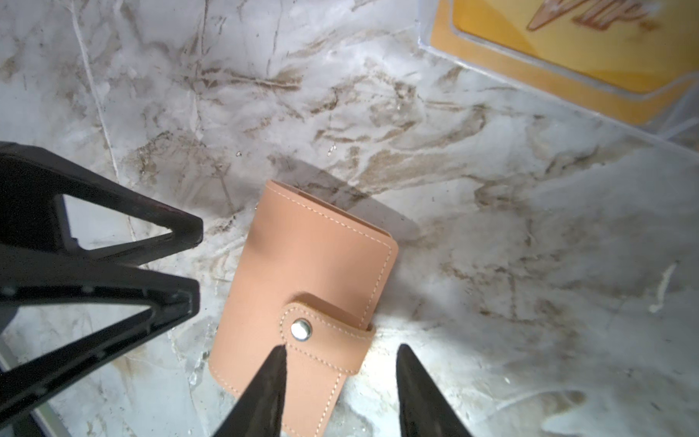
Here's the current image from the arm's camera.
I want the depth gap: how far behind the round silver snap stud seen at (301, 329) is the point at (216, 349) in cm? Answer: 2.5 cm
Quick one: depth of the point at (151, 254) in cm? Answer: 13.1 cm
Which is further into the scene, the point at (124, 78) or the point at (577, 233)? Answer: The point at (124, 78)
